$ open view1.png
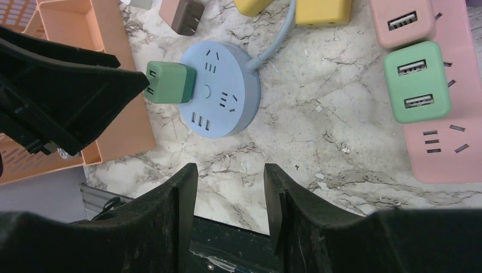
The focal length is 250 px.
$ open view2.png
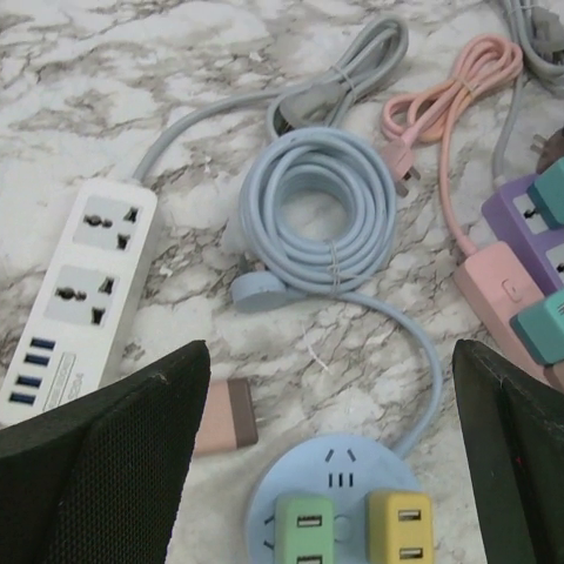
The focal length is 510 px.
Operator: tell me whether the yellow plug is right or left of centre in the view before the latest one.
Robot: right
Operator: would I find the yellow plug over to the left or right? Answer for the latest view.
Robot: right
